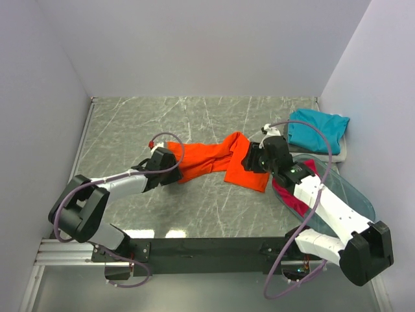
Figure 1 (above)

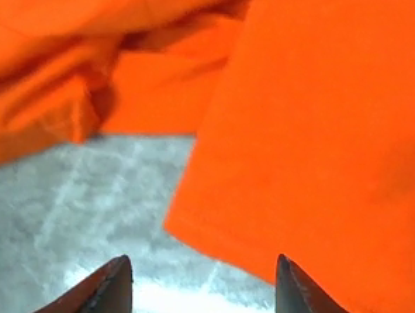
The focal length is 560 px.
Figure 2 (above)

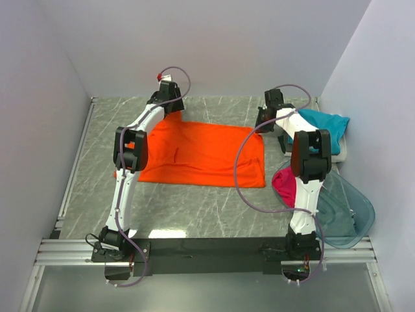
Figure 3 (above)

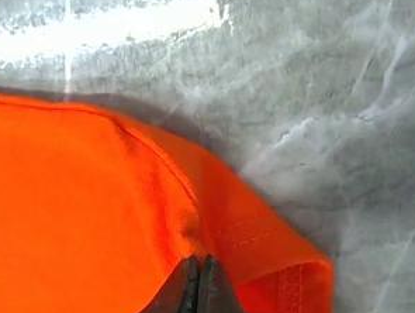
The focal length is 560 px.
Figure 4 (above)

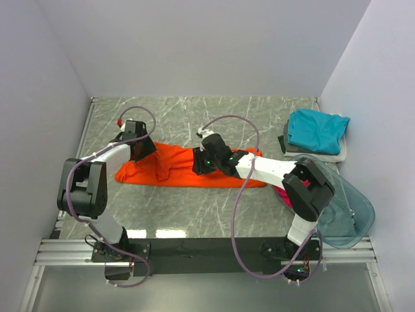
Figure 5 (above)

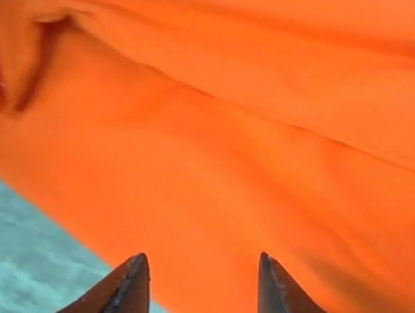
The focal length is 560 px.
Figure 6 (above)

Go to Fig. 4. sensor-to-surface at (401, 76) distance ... 15.2 cm
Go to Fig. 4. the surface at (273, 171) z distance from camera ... 16.9 cm
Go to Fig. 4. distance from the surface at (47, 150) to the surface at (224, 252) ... 7.0 cm
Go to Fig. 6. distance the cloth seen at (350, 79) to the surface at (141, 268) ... 9.2 cm
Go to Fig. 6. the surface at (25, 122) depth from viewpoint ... 23.7 cm
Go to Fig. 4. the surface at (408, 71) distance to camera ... 15.1 cm
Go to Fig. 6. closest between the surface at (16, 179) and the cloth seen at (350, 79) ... the cloth seen at (350, 79)
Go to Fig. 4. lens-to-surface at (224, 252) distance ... 16.4 cm
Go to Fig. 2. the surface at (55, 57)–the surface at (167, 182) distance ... 8.8 cm
